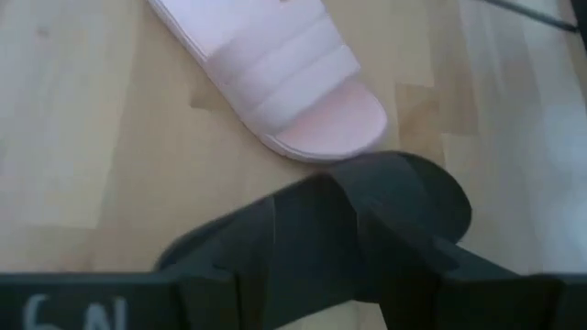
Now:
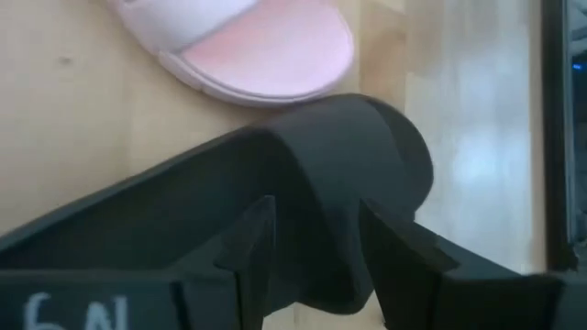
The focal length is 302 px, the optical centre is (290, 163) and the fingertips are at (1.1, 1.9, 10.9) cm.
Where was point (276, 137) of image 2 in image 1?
[330, 178]
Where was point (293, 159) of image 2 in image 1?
[340, 190]
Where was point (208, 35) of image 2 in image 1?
[292, 121]
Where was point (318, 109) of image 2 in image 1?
[361, 161]
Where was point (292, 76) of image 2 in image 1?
[342, 141]
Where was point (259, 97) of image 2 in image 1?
[321, 156]
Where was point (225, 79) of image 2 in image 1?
[300, 147]
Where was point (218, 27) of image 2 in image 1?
[297, 116]
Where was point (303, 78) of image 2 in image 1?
[349, 141]
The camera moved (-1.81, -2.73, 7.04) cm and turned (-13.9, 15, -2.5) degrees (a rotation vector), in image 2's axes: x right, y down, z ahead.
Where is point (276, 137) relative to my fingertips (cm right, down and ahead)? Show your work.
In image 1: (330, 178)
Lens distortion: small
Without the rotation = (330, 178) rotated by (13.9, -15, 2.5) degrees = (251, 104)
Disparity in y = 104 − 137 = -33 px
Pixels from centre = 104 − 163 = -59 px
Depth = (focal length × move down − pixels from centre × move ahead) ÷ disparity = (302 × (-2.73) − (-59) × 7.04) ÷ (-33) = (-824.46 − (-415.36)) ÷ (-33) = -409.1 ÷ (-33) = 12.4 cm
Right of the camera = (x − centre x) × depth ÷ focal length = (276 − 290) × 12.4 ÷ 302 = -0.6 cm
Down from the camera = (y − centre y) × depth ÷ focal length = (137 − 163) × 12.4 ÷ 302 = -1.1 cm
From the fingertips = (right, down, depth) − fingertips = (-0.6, -1.1, 12.4) − (1.1, 1.9, 10.9) = (-1.7, -3.0, 1.5) cm
If I closed now, would that point be between the fingertips? no
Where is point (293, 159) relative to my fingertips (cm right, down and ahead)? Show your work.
In image 1: (340, 190)
Lens distortion: small
Without the rotation = (340, 190) rotated by (13.9, -15, 2.5) degrees = (260, 116)
Disparity in y = 116 − 159 = -43 px
Pixels from centre = 116 − 163 = -47 px
Depth = (focal length × move down − pixels from centre × move ahead) ÷ disparity = (302 × (-2.73) − (-47) × 7.04) ÷ (-43) = (-824.46 − (-330.88)) ÷ (-43) = -493.58 ÷ (-43) = 11.5 cm
Right of the camera = (x − centre x) × depth ÷ focal length = (293 − 290) × 11.5 ÷ 302 = 0.1 cm
Down from the camera = (y − centre y) × depth ÷ focal length = (159 − 163) × 11.5 ÷ 302 = -0.2 cm
From the fingertips = (right, down, depth) − fingertips = (0.1, -0.2, 11.5) − (1.1, 1.9, 10.9) = (-1.0, -2.1, 0.6) cm
If I closed now, would that point be between the fingertips? maybe
